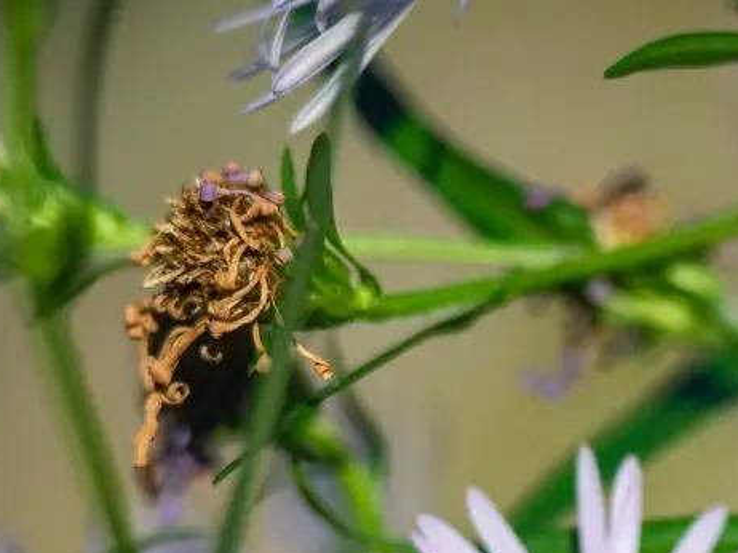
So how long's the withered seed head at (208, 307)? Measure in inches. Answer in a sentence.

I'd put the withered seed head at (208, 307) at 0.7 inches.

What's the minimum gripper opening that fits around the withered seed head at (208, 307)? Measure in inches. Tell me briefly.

Approximately 0.4 inches.

